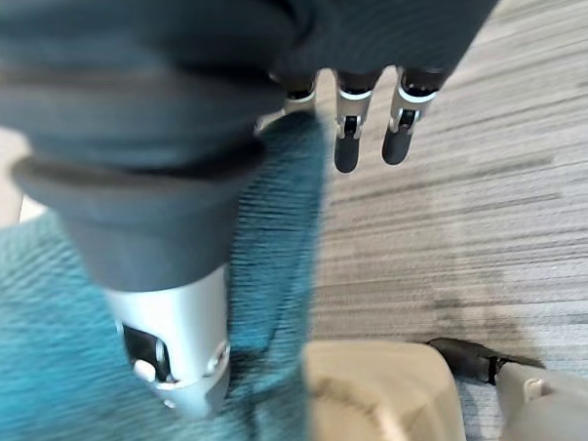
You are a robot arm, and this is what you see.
**How far off is the spot at pixel (555, 97) from the spot at pixel (279, 107)?
(A) 0.360 metres (B) 0.510 metres (C) 0.721 metres**
(C) 0.721 metres

**How far off is the spot at pixel (38, 94) from the spot at pixel (155, 101) (metres)?**
0.018 metres

**How far off is the spot at pixel (583, 273) from the spot at pixel (518, 179)?
(A) 0.184 metres (B) 0.109 metres**
(A) 0.184 metres

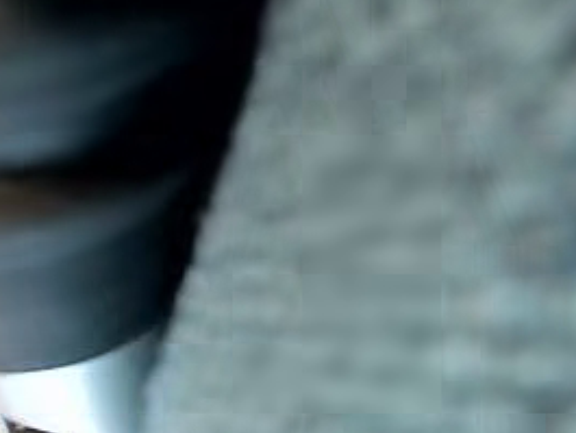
**How far off is the spot at pixel (316, 310) from the spot at pixel (383, 83)?
(A) 0.043 metres (B) 0.093 metres**
(A) 0.043 metres

**How far off is the spot at pixel (416, 405) from the spot at pixel (377, 227)?
(A) 0.006 metres (B) 0.012 metres (C) 0.025 metres (D) 0.052 metres**
(C) 0.025 metres

**How far off is the spot at pixel (59, 357) from the spot at pixel (479, 18)?
(A) 0.063 metres (B) 0.126 metres**
(A) 0.063 metres

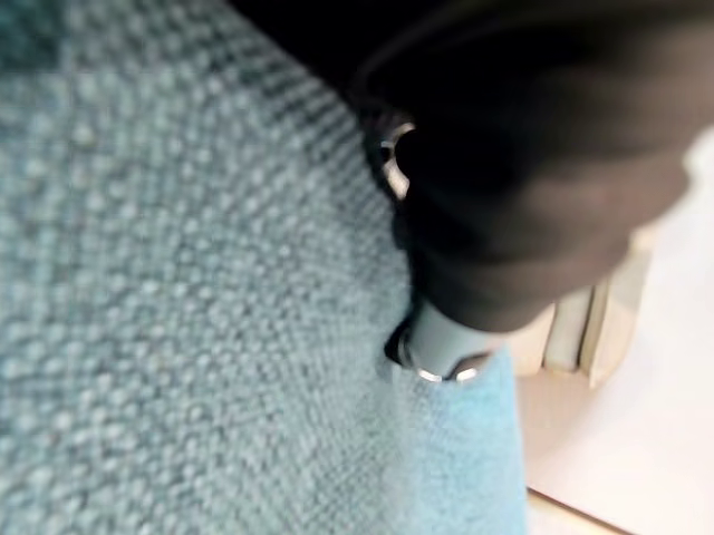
**How far off is the spot at pixel (494, 519) from the spot at pixel (580, 35)?
(A) 0.163 metres (B) 0.075 metres**
(A) 0.163 metres

**How far off is the spot at pixel (408, 252) from the spot at pixel (253, 405)?
(A) 0.028 metres (B) 0.016 metres (C) 0.049 metres (D) 0.084 metres**
(C) 0.049 metres

**How far off is the spot at pixel (307, 100) from the spot at pixel (263, 47) (metres)?**
0.010 metres

